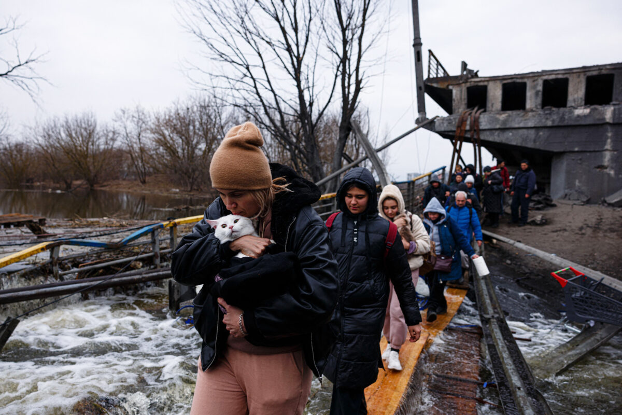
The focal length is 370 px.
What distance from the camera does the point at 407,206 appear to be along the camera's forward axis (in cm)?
1273

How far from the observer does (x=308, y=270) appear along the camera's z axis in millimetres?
1390

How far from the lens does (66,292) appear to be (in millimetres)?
4547

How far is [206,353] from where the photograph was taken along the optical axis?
5.00 ft

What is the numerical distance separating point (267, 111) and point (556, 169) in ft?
40.1

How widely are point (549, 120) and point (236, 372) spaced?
1684cm

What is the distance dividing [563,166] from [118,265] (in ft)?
52.2

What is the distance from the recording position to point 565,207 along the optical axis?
1335 centimetres

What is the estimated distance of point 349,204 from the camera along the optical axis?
111 inches

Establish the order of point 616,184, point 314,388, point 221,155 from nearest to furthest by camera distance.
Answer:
point 221,155 < point 314,388 < point 616,184

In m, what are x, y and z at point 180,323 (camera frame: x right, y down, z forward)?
(-1.97, 1.74, 5.50)

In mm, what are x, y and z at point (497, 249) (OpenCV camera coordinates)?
(5328, 1205, 10422)

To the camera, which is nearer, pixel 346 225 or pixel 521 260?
pixel 346 225

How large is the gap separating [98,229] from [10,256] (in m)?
7.51

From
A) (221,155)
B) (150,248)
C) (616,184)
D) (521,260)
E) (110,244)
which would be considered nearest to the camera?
(221,155)

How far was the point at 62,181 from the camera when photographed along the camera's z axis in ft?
128

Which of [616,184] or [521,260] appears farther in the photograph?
[616,184]

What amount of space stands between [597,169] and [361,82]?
10.3 m

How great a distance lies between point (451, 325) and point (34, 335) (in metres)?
5.54

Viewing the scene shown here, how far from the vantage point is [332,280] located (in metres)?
1.41

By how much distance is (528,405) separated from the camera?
290 cm

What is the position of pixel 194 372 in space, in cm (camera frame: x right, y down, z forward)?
(-129, 182, 403)

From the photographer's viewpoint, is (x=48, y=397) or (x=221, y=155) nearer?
(x=221, y=155)
